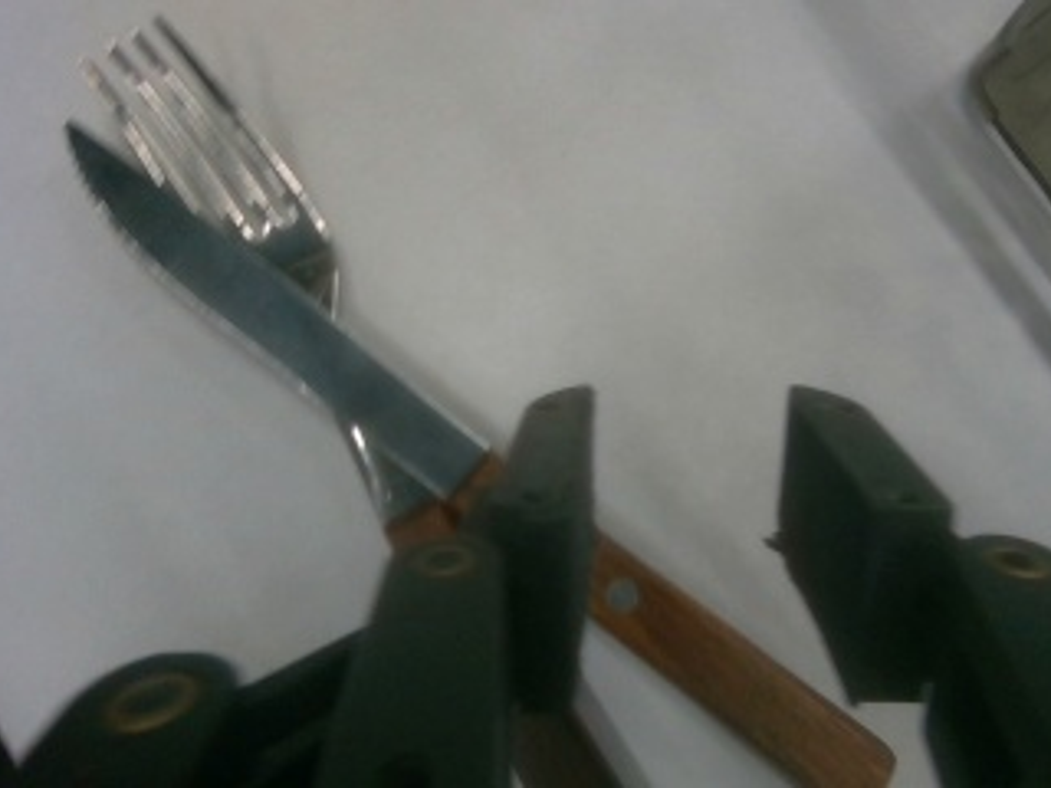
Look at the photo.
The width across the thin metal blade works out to 14 millimeters.
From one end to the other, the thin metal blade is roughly 108 millimeters.
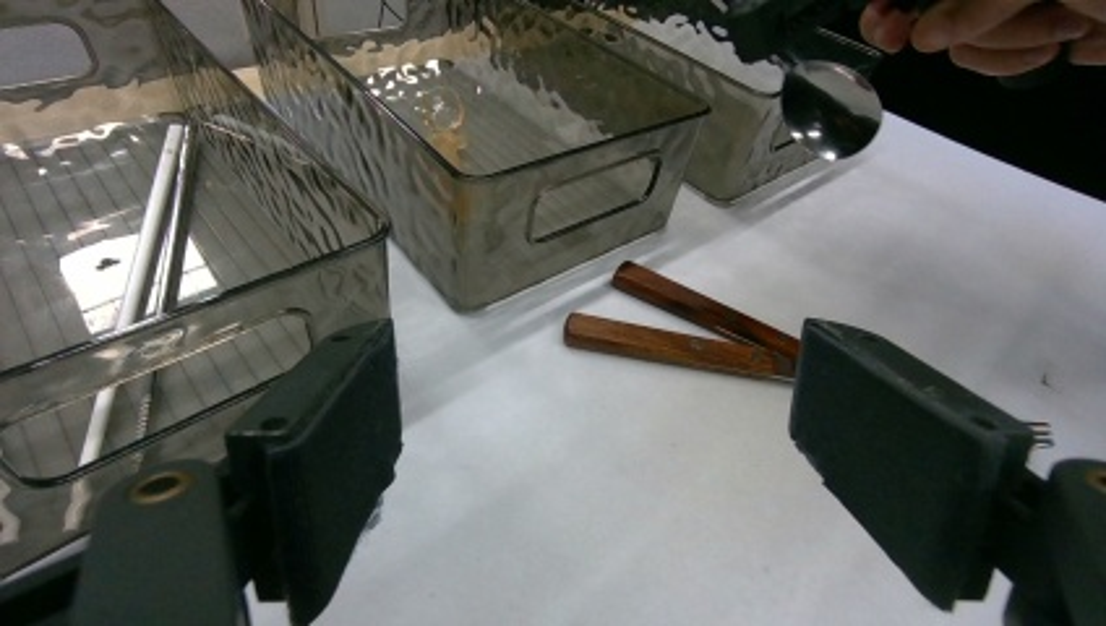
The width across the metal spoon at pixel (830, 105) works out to 38 millimeters.
